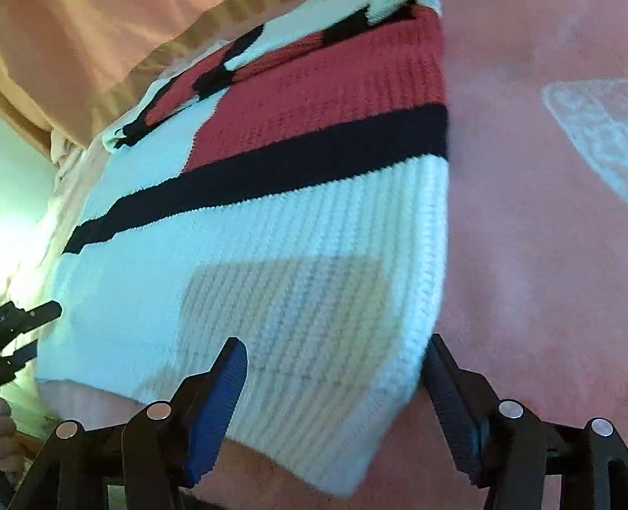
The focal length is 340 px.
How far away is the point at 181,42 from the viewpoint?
485 millimetres

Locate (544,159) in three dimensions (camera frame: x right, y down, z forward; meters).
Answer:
(0.124, -0.053, 0.147)

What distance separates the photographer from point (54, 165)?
0.683 metres

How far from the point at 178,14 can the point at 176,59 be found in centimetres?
9.7

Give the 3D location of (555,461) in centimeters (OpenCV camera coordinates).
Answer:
(6.3, 5.5, 5.9)

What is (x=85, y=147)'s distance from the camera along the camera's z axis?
576mm

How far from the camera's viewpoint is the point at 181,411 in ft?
0.260

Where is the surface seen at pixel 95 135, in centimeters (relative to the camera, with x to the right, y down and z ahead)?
(-47.2, -25.7, 58.3)

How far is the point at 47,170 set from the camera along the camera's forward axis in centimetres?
66.7

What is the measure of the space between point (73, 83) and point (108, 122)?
0.133 metres

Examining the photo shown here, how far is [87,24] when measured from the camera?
1.233 feet

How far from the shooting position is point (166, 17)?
1.406 ft

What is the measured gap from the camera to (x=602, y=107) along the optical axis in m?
0.136

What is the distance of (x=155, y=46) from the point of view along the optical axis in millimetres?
471
